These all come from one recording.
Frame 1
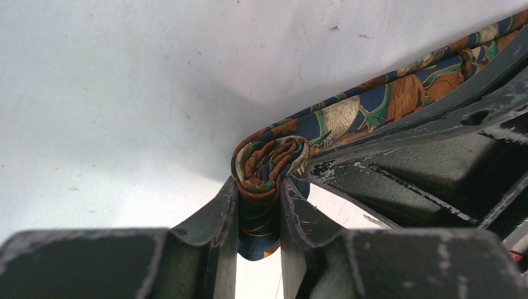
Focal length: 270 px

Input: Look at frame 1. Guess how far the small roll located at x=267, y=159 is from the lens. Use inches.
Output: About 5.9 inches
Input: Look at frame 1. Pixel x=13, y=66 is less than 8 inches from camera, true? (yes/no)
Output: Yes
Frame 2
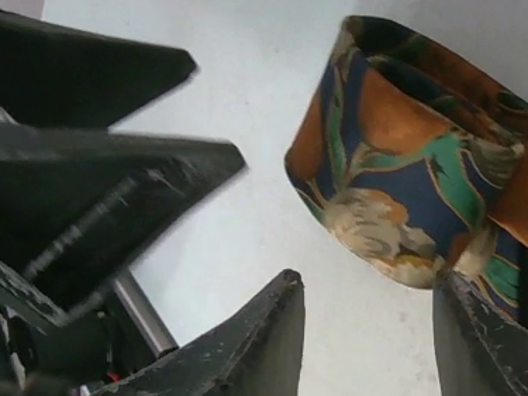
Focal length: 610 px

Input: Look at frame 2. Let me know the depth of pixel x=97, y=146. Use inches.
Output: About 7.8 inches
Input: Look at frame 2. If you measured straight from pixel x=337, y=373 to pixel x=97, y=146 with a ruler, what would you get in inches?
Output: About 7.2 inches
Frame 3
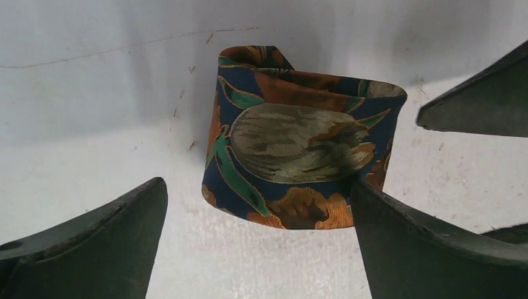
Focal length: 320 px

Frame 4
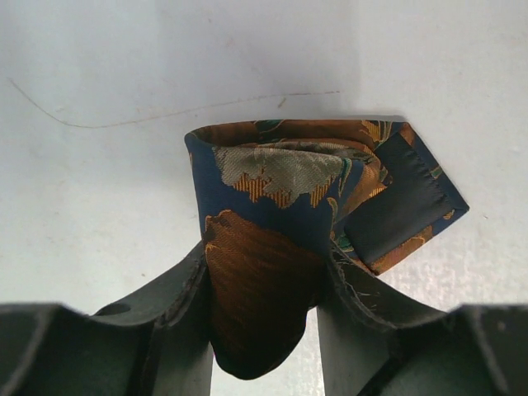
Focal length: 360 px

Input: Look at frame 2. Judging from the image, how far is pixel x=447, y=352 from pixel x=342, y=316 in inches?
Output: About 8.0 inches
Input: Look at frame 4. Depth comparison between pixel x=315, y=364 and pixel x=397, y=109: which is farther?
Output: Pixel x=315, y=364
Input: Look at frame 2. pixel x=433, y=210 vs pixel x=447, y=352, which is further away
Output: Pixel x=433, y=210
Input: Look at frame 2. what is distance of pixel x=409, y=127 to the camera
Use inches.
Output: About 7.7 inches
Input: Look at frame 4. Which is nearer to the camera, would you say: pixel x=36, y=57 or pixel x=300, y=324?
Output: Pixel x=300, y=324
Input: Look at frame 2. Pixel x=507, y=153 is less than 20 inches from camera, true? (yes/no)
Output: Yes
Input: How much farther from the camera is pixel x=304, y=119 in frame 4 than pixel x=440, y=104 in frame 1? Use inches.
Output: 1.8 inches
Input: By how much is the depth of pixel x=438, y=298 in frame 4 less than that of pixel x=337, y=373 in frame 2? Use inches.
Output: 4.8 inches
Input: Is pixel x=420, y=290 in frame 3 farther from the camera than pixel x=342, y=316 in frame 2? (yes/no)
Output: No
